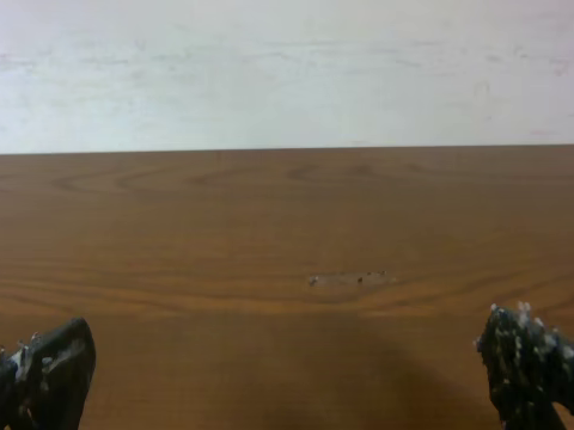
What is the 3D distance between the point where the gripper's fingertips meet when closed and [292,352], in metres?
0.206

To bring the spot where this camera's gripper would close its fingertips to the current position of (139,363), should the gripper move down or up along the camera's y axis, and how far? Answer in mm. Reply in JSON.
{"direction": "down", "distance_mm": 75}

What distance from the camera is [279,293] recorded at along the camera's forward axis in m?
0.343

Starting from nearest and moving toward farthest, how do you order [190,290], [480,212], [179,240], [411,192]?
1. [190,290]
2. [179,240]
3. [480,212]
4. [411,192]

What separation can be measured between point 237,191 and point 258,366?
26.4 centimetres

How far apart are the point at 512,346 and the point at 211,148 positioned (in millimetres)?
571

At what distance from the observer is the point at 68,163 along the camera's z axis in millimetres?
588

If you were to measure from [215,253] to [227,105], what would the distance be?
27.5 centimetres

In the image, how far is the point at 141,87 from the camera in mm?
565

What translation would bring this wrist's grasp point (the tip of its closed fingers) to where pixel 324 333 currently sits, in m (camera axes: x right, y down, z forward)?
(0.032, 0.058, 0.208)

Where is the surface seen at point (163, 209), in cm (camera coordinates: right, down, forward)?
(-15.0, -0.7, 46.6)

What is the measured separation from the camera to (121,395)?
261mm

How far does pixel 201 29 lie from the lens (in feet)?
1.715

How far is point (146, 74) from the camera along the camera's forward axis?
55.4 centimetres

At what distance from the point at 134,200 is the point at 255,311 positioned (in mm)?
253

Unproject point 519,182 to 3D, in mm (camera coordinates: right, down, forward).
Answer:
(300, -42, 505)

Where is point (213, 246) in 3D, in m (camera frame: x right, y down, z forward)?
(-0.076, 0.033, 0.401)

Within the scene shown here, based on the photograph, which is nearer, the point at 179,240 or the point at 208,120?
the point at 179,240

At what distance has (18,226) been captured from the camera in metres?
0.441

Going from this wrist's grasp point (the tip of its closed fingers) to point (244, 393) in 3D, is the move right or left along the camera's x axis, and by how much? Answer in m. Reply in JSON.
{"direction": "left", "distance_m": 0.026}

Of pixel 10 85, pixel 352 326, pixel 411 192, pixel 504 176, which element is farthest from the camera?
pixel 10 85

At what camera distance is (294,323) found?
1.028 feet

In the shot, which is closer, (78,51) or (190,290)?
(190,290)

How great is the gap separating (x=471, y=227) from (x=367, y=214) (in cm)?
11.1

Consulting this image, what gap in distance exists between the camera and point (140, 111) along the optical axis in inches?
22.95

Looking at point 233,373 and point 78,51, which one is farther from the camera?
point 78,51

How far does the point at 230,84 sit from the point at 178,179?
0.159 metres
